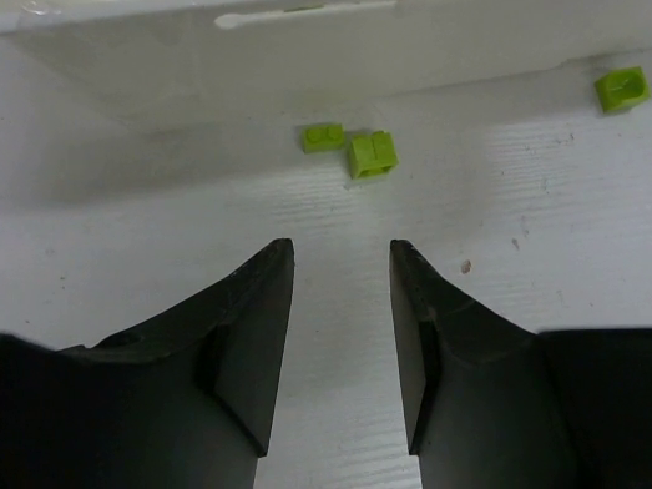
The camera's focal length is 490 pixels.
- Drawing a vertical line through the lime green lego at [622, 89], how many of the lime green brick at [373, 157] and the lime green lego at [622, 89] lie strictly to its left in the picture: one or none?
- one
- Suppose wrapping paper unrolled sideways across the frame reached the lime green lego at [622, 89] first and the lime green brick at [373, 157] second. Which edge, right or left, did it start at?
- right
